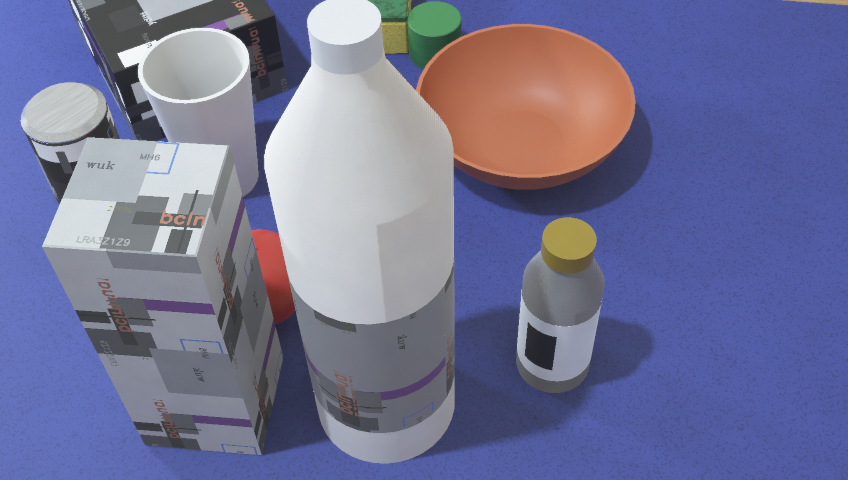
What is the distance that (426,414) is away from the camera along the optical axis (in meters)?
0.604

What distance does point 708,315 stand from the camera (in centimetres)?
69.5

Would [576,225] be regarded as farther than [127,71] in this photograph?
No

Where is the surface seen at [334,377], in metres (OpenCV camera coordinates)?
(-0.049, 0.075, 0.565)

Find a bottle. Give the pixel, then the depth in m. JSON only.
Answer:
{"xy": [368, 239], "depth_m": 0.459}

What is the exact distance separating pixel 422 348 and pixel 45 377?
28.3 cm

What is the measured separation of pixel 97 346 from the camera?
1.817ft

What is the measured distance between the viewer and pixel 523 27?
80.5cm

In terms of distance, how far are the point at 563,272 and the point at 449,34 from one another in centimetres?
31.5

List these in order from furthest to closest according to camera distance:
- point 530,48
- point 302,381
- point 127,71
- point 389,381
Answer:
point 530,48 > point 127,71 > point 302,381 > point 389,381

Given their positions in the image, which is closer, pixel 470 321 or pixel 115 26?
pixel 470 321

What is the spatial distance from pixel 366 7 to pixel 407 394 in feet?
0.779

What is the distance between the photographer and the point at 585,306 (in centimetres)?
59.0

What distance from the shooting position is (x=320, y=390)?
0.596 metres

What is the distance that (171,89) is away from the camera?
0.734m

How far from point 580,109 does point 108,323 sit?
417mm

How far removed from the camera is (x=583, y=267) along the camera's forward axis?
1.881 feet

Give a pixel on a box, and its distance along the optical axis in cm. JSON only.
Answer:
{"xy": [170, 290], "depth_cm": 50.3}

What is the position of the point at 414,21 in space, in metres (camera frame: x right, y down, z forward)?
(-0.008, -0.177, 0.832)
